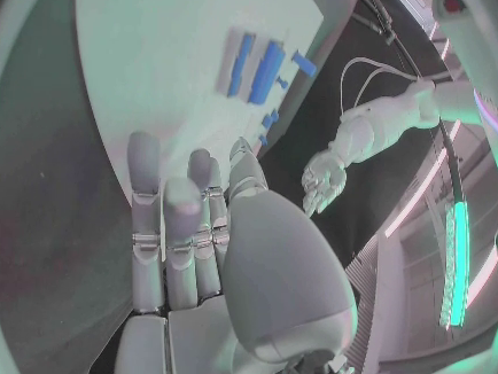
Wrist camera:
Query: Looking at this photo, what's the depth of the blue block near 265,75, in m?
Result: 0.142 m
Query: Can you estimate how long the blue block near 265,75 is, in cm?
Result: 6.0 cm
